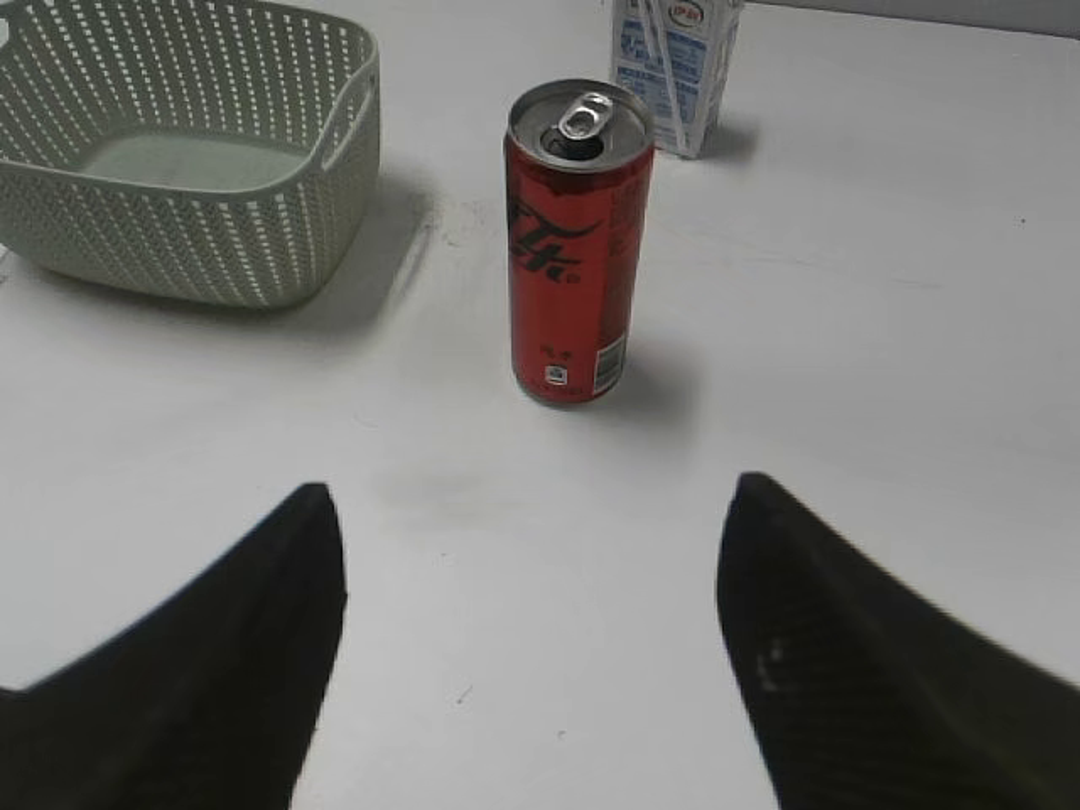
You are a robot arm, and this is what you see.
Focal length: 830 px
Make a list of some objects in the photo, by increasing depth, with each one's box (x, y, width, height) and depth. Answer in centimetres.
red soda can: [505, 79, 150, 326], 29.1 cm
white drink carton: [611, 0, 133, 157], 46.4 cm
gray plastic basket: [0, 0, 380, 307], 51.0 cm

